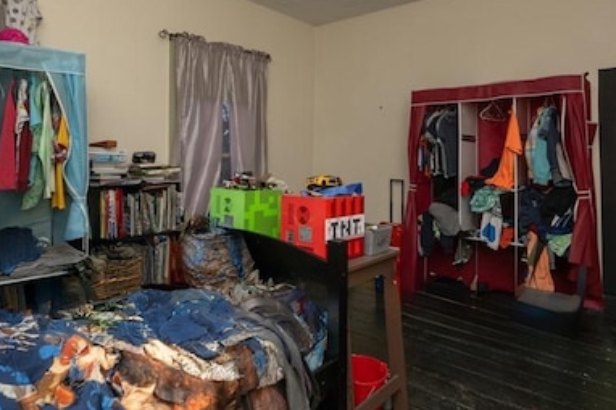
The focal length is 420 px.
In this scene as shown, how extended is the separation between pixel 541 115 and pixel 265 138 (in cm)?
263

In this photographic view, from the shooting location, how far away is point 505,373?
8.37 feet

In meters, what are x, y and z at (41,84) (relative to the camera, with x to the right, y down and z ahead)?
(-1.58, -0.72, 2.45)

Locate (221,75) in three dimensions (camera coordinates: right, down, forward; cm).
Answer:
(-85, -129, 405)

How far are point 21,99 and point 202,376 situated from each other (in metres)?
2.02

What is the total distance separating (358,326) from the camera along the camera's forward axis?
321 centimetres

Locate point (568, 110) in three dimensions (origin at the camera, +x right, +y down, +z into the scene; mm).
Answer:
(2069, -761, 3260)

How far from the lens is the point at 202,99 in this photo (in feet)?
12.8

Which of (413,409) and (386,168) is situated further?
(386,168)

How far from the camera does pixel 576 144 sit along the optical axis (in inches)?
127

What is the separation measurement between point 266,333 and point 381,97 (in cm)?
367

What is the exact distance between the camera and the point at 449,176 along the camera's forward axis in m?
3.93

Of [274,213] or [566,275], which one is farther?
[566,275]

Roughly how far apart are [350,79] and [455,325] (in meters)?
2.96

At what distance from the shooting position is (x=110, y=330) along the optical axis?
161 centimetres

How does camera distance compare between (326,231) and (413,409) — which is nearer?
(326,231)

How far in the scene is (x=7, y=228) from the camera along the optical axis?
2.65 m

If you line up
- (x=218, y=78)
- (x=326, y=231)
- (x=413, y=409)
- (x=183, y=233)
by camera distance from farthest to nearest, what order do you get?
(x=218, y=78) > (x=183, y=233) > (x=413, y=409) > (x=326, y=231)

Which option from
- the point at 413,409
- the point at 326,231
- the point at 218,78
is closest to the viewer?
the point at 326,231

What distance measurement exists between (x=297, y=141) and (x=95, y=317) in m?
3.61

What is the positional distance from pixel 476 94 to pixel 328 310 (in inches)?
110

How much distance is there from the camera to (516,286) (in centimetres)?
378

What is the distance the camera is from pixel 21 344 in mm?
1381
